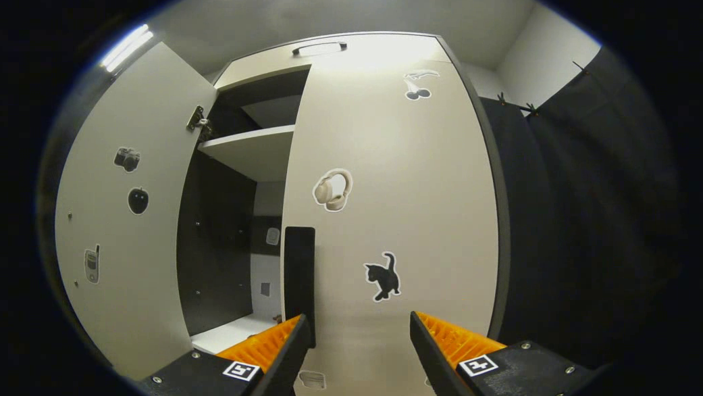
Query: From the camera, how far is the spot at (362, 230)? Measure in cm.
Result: 21.5 cm
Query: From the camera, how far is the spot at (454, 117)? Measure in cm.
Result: 24.0 cm
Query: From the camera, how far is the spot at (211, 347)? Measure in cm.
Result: 23.4 cm
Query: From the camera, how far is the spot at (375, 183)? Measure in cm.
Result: 22.7 cm
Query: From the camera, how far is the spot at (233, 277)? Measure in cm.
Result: 43.4 cm
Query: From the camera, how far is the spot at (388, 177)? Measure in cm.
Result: 22.7 cm
